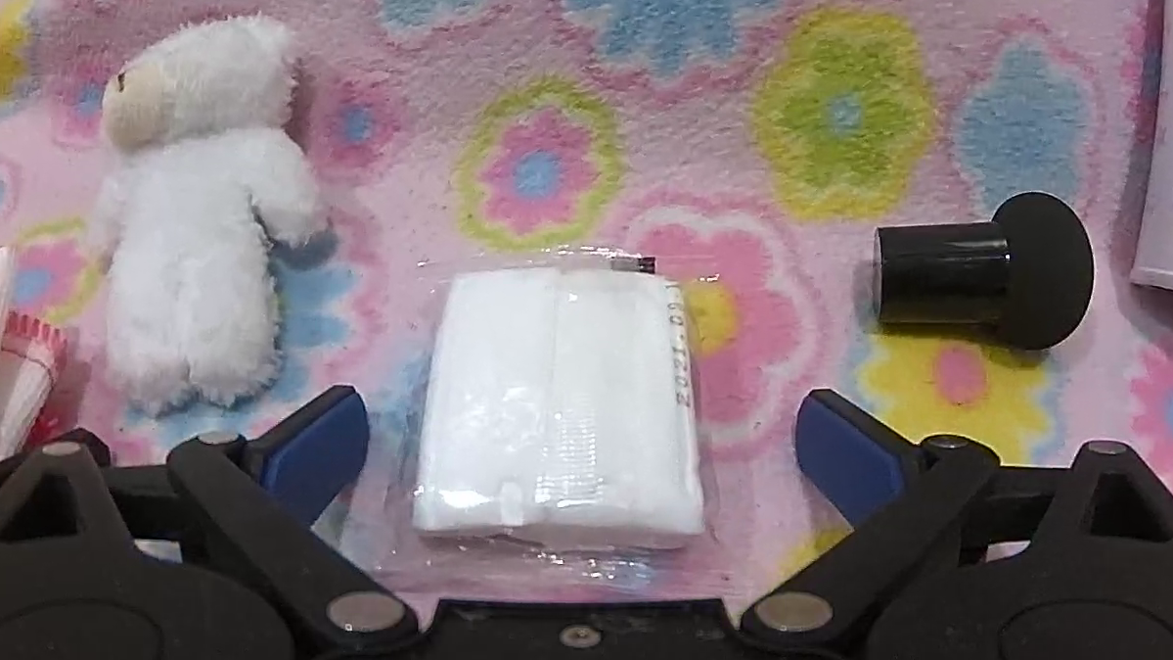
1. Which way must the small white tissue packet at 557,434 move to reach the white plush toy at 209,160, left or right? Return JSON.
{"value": "left"}
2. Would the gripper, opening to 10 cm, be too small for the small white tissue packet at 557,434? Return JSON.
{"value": false}
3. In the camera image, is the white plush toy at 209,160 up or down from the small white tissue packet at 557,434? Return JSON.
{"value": "up"}
